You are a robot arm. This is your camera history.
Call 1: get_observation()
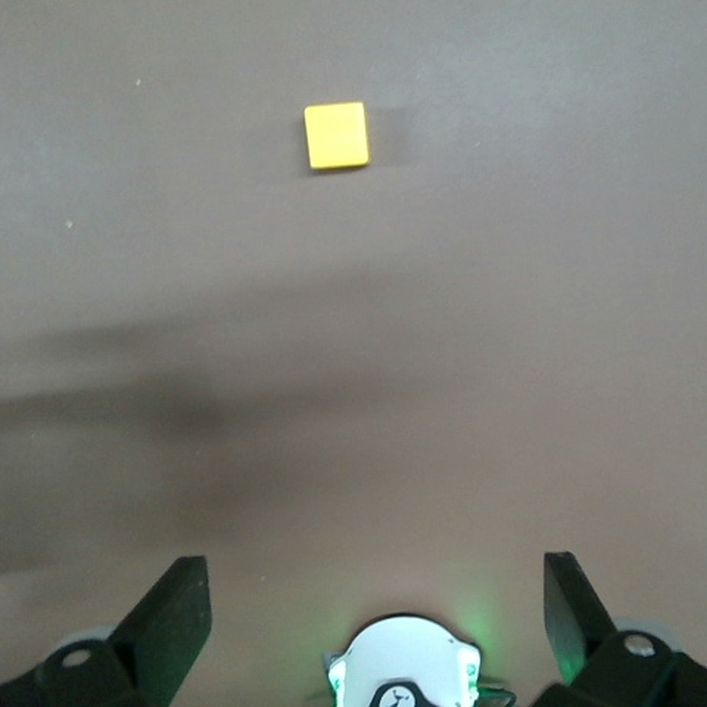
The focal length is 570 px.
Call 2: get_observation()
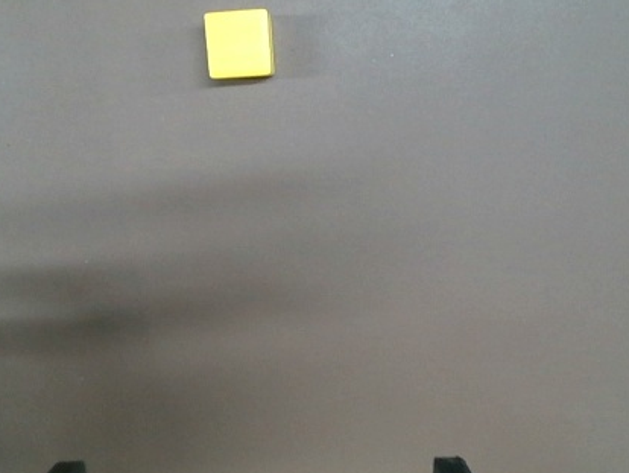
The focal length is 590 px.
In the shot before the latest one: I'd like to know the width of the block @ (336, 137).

2 inches

